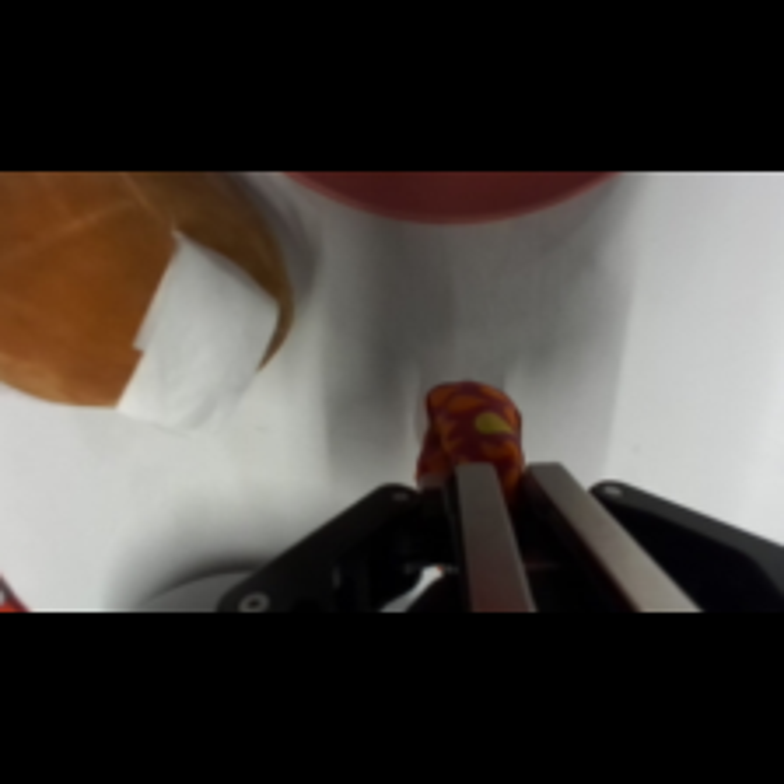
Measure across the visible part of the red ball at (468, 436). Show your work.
Real span ~ 2.9 cm
Endpoints: (429, 430), (519, 445)
Span in the image = sqrt((519 - 429)**2 + (445 - 430)**2) = 91 px
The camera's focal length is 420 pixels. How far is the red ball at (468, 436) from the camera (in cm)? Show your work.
Distance = focal length * real span / span in the image = 420 * 2.9 / 91 = 13.4 cm
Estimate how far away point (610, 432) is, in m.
0.196
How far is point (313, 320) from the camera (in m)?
0.176
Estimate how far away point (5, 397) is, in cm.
18.2
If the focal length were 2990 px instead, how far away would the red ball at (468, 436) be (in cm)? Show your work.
Distance = focal length * real span / span in the image = 2990 * 2.9 / 91 = 95.3 cm
